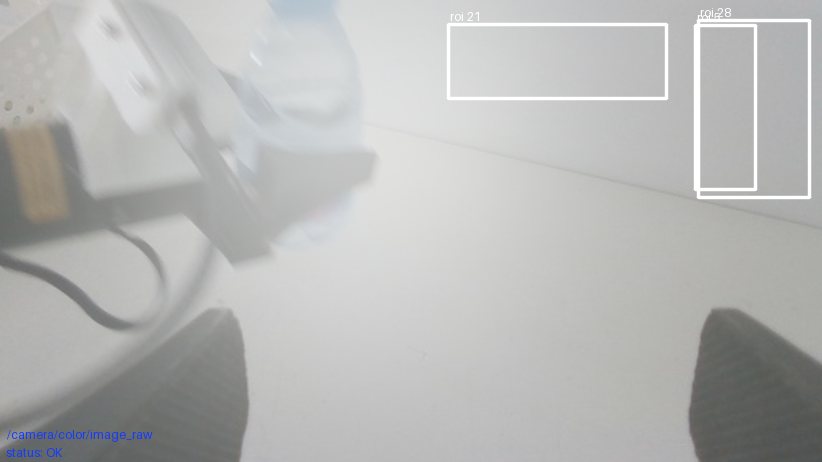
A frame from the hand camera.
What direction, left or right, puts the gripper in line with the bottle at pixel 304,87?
Pretty sure it's left.
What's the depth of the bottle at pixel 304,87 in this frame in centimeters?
I'd estimate 32.3 centimetres.
